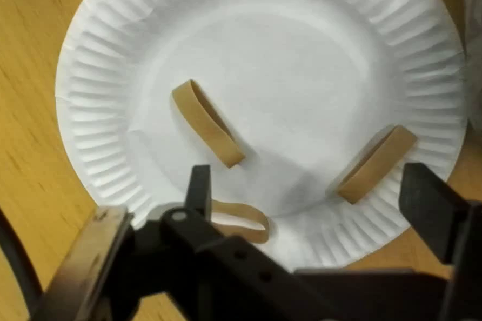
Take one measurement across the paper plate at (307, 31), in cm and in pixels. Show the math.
Physical size: about 22.5 cm
Opposite edges: (57, 107), (463, 107)
Apparent size = 463 - 57 = 406 px
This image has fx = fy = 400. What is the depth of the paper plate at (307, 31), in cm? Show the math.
Distance = focal length * physical size / apparent size = 400 * 22.5 / 406 = 22.2 cm
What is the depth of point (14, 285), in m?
0.319
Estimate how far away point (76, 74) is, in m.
0.225
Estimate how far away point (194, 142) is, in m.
0.243
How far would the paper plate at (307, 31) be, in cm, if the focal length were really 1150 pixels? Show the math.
Distance = focal length * physical size / apparent size = 1150 * 22.5 / 406 = 63.7 cm
